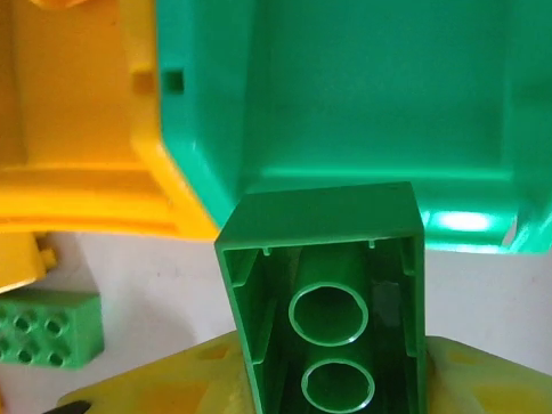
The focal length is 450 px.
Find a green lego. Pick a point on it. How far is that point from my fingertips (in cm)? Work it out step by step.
Where the fingertips would meet: pixel (343, 355), depth ≈ 9.4 cm
Green lego: pixel (31, 326), depth ≈ 20.4 cm
Ahead = object depth − fingertip depth = 20.4 − 9.4 = 11.0 cm
Right of the fingertips ≈ -14.2 cm
Down from the fingertips ≈ 2.7 cm
Straight-line distance = √(ahead² + right² + down²) = √(11.0² + (-14.2)² + 2.7²) = 18.2 cm
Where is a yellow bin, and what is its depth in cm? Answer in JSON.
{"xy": [71, 157], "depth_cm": 20.7}
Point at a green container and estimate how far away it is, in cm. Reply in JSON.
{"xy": [456, 58], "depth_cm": 18.0}
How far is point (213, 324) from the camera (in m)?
0.218
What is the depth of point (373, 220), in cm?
7.2
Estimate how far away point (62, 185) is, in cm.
17.0
